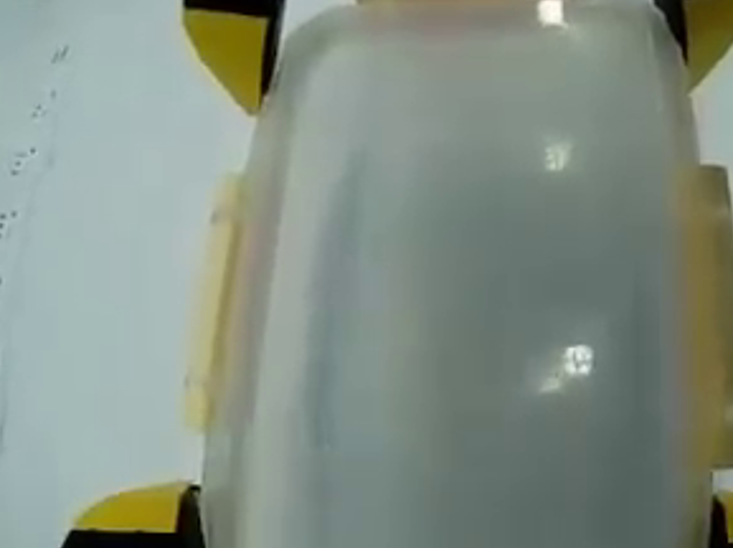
What's the camera's distance to the surface at (158, 211) in cm? Format: JSON

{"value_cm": 23.9}

Where along the depth axis is the surface at (110, 171), counting from the camera in cm? Format: JSON

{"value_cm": 26.0}

Is the surface at (145, 440) further away from the camera than the surface at (90, 194)? Format: JSON

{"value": false}

